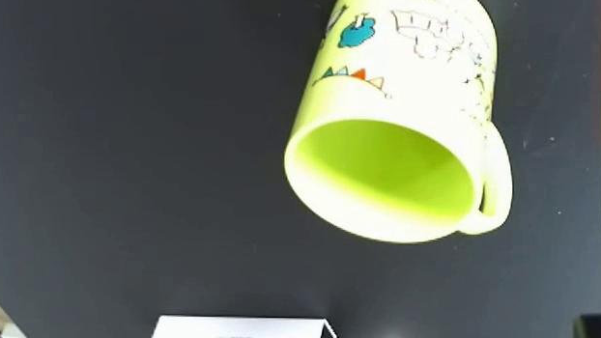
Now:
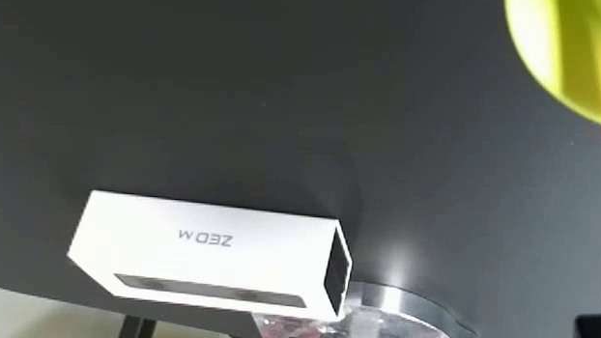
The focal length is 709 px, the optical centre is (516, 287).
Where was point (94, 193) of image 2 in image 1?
[161, 318]
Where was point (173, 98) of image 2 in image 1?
[200, 247]
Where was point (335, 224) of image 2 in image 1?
[324, 322]
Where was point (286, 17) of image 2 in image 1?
[254, 192]
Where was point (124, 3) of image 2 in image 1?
[162, 195]
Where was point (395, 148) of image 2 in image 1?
[345, 263]
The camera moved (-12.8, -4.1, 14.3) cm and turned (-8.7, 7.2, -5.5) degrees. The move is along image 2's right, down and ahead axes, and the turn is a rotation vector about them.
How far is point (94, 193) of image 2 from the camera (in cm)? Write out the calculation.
Same point in image 1: (161, 318)
Lens distortion: small
Without the rotation = (161, 318) rotated by (8.7, -7.2, 5.5) degrees = (41, 166)
Shift in x = 41 - 94 = -53 px
Pixels from centre = 41 - 516 = -475 px
Depth = (focal length * move right - pixels from centre * move ahead) / shift = (709 * (-12.8) - (-475) * 14.3) / (-53) = (-9075.2 - (-6792.5)) / (-53) = -2282.7 / (-53) = 43.1 cm
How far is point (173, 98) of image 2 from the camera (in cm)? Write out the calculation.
Same point in image 1: (200, 247)
Lens distortion: small
Without the rotation = (200, 247) rotated by (8.7, -7.2, 5.5) degrees = (88, 93)
Shift in x = 88 - 173 = -85 px
Pixels from centre = 88 - 516 = -428 px
Depth = (focal length * move right - pixels from centre * move ahead) / shift = (709 * (-12.8) - (-428) * 14.3) / (-85) = (-9075.2 - (-6120.4)) / (-85) = -2954.8 / (-85) = 34.8 cm
